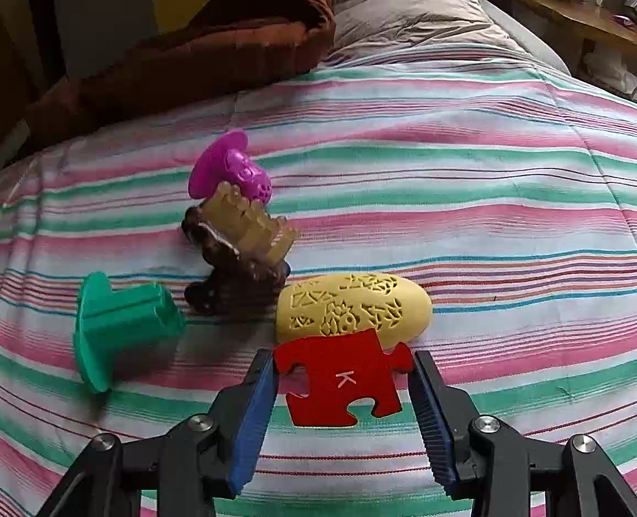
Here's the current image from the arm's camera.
Looking at this photo, what's the depth of the brown blanket @ (234, 42)? [cm]
27.9

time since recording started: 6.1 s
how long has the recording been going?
6.1 seconds

Is the purple spool @ (231, 169) located more distant from the camera compared to the green spool @ (123, 324)? (Y/N)
Y.

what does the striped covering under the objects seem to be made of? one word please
fabric

What's the distance to the tan comb @ (240, 258) from the camera position? [cm]
15.1

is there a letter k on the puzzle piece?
yes, a white k

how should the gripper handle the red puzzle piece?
grip it gently by its opposite sides so it doesn't slip or bend.

How far is the striped bedspread @ (456, 213) from me, looking through this camera? [cm]
20.3

